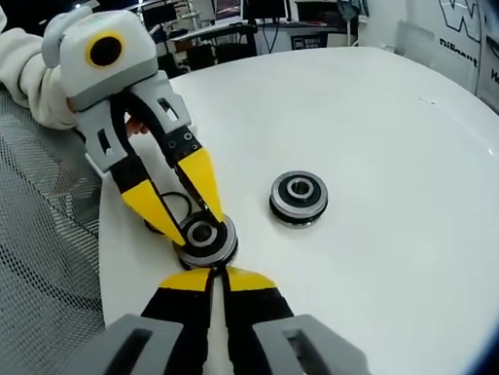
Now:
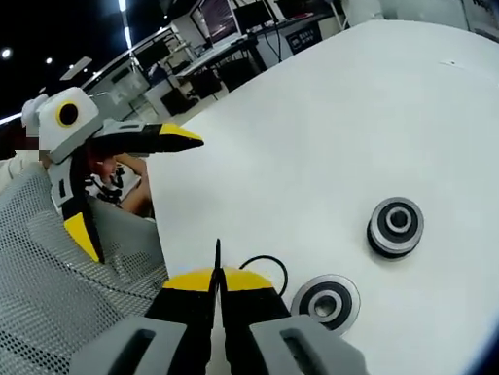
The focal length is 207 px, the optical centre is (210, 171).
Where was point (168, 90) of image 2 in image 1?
[163, 53]
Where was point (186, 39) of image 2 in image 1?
[196, 10]
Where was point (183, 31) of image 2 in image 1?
[196, 1]
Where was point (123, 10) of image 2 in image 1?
out of view
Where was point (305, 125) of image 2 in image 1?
[259, 106]
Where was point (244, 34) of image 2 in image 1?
[245, 19]
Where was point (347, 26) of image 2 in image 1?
[354, 46]
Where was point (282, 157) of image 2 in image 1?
[226, 124]
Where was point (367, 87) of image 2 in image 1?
[332, 93]
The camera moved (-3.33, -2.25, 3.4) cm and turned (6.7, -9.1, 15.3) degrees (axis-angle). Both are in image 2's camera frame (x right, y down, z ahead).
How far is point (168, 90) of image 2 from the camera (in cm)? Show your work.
In image 1: (163, 53)
Lens distortion: too large to triangulate
Depth by eye ~ 378.1 cm
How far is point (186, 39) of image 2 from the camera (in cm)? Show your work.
In image 1: (196, 10)
Lens distortion: too large to triangulate
Depth by eye ~ 451.6 cm
